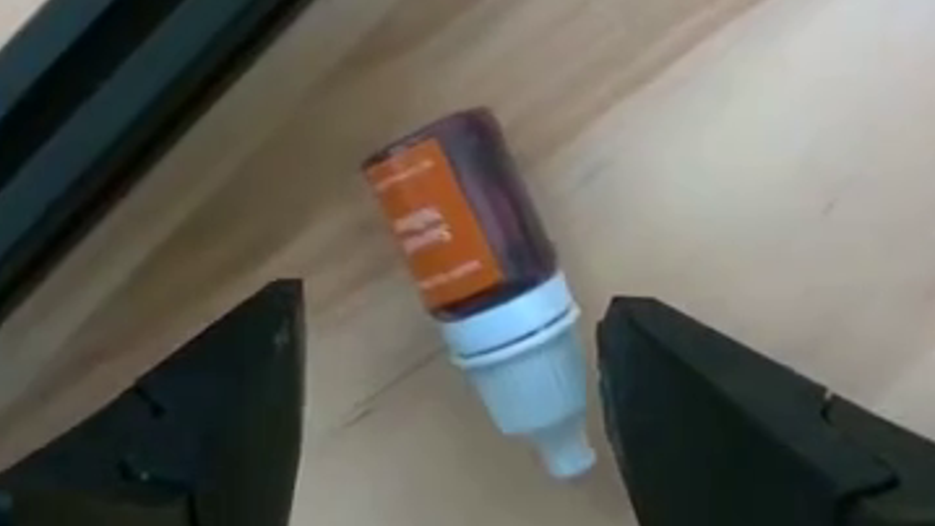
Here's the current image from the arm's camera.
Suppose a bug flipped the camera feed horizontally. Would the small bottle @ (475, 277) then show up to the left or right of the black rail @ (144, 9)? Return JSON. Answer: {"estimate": "left"}
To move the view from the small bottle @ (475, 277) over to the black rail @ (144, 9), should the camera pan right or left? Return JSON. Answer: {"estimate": "left"}
